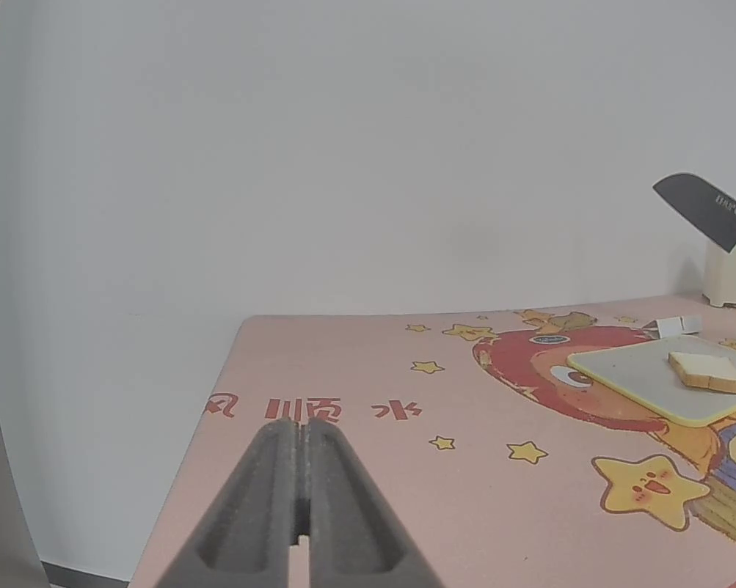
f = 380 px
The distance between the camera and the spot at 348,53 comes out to 57.9 cm.
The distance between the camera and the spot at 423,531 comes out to 20.5 cm.
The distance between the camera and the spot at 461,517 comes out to 21.7 cm.
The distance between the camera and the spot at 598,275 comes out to 76.9 cm.
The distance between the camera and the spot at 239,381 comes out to 38.0 cm.
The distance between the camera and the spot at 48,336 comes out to 55.9 cm.
